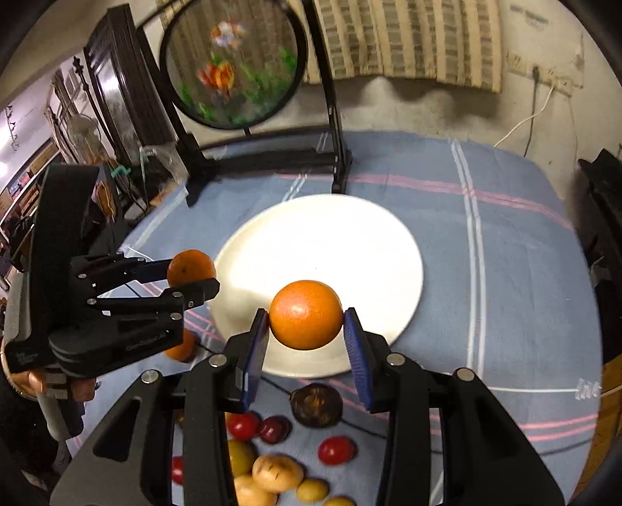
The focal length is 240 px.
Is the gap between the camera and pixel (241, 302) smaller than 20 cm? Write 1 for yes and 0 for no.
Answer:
0
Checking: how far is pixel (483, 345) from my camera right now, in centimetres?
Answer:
18.4 cm
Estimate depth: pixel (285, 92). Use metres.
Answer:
0.324 m
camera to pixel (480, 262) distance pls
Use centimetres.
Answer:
24.0 cm
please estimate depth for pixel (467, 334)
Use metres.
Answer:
0.198 m
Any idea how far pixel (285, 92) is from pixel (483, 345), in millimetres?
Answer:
440 mm
